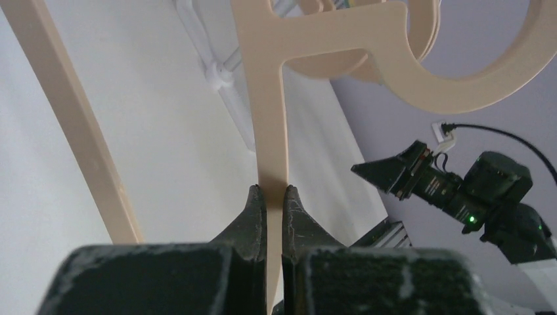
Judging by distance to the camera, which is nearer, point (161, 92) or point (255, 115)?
point (255, 115)

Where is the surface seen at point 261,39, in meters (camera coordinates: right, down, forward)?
(-0.008, -0.048, 0.114)

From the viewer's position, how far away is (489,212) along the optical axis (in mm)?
425

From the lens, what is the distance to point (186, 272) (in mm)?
32

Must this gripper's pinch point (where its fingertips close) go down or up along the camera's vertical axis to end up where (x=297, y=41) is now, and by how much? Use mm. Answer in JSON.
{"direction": "up", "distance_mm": 65}

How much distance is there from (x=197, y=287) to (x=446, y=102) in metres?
0.13

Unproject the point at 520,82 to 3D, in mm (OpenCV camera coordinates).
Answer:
(102, -32, 119)

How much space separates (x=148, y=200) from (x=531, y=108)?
83.7 centimetres

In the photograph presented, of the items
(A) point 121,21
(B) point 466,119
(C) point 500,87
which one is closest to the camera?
(C) point 500,87

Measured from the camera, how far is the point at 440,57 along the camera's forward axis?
0.76 meters

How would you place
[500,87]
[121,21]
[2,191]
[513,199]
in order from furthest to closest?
[121,21], [513,199], [2,191], [500,87]

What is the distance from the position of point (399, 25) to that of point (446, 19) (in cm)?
79.5

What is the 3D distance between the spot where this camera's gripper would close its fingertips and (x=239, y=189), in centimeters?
40.3

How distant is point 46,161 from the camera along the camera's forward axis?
1.185ft

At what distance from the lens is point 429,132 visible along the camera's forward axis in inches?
31.68

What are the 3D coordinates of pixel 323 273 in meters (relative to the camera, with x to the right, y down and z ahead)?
(0.005, 0.013, 0.032)

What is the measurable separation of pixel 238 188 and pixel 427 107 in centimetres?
45.0

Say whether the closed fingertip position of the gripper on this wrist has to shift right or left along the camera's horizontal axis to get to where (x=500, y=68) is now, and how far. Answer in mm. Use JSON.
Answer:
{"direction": "right", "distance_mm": 95}

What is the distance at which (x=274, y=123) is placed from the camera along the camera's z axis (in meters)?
0.13

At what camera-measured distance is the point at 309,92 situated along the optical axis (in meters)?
0.83

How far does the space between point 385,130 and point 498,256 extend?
0.45 m

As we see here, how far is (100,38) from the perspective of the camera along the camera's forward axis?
18.37 inches

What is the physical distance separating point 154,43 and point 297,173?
1.322 ft

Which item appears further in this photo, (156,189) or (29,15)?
(156,189)

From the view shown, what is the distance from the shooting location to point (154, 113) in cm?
48.4

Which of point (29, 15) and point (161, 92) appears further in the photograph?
point (161, 92)

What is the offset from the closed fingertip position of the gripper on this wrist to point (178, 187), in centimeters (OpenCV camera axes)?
(-16.5, 3.0, 31.6)
